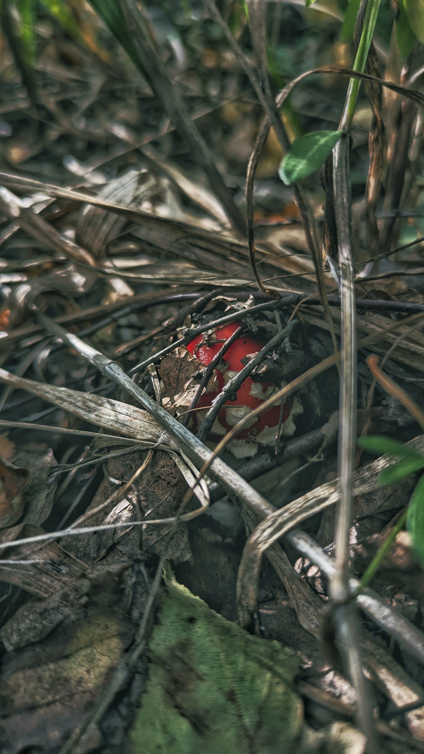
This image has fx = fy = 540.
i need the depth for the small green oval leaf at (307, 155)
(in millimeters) 190 mm
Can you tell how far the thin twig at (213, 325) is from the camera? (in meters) 0.258 m
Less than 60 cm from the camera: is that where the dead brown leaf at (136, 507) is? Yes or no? Yes
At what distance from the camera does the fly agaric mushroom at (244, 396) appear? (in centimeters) 25.3 cm
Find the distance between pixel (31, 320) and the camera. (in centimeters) 32.1 cm
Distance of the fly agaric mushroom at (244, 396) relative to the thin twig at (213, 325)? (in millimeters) 37 mm
